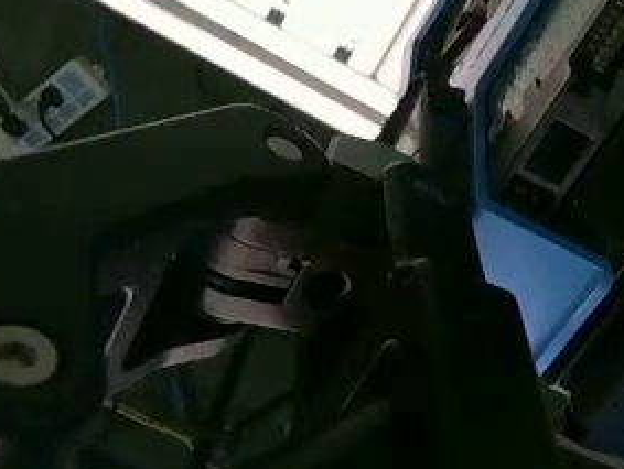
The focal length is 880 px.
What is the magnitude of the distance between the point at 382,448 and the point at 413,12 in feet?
1.32

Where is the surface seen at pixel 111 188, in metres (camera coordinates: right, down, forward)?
(-0.020, -0.005, 0.092)

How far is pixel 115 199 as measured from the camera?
3.56 inches

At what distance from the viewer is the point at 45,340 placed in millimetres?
73

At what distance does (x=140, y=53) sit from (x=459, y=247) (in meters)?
1.34

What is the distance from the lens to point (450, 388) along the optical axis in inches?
3.07

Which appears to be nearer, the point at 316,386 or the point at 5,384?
the point at 5,384

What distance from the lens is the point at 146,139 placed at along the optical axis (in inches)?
3.98

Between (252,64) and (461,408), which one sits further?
(252,64)

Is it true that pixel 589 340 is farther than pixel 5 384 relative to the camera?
Yes

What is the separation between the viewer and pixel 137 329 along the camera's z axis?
102mm

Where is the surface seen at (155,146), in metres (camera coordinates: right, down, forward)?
(-0.017, -0.010, 0.101)

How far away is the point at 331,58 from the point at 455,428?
16.46 inches

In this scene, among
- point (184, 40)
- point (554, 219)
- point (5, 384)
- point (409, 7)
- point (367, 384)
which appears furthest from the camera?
point (184, 40)

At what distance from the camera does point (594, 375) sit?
4.91 inches

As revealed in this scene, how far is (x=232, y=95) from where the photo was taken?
4.584 feet

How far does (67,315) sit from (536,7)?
0.294 ft

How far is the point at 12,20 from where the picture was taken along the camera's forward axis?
1.40m

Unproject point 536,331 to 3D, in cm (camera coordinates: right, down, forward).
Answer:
(3.1, 1.4, 11.9)

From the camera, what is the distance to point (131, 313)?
0.10 meters

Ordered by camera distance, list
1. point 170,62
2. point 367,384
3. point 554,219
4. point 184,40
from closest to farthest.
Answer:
1. point 367,384
2. point 554,219
3. point 184,40
4. point 170,62

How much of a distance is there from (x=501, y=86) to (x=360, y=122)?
35.8 cm

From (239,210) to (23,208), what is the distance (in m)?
0.03
